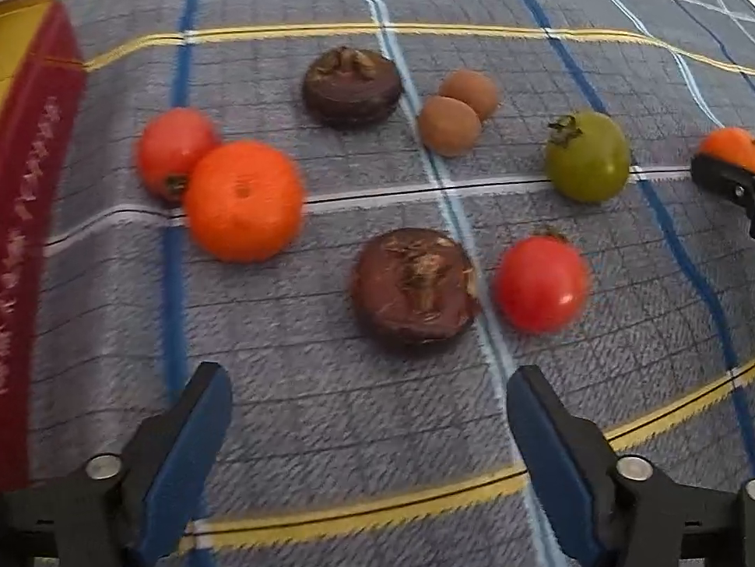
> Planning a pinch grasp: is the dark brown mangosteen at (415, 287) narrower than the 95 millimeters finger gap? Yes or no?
Yes
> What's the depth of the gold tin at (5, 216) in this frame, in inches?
4.9 inches or so.
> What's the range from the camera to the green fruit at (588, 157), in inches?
Approximately 6.6 inches.
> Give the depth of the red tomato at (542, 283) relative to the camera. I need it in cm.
13.9 centimeters or so.
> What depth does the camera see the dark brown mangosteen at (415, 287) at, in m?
Approximately 0.138 meters.
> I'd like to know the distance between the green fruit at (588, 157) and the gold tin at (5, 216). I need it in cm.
Around 21.0 centimeters, point to point.
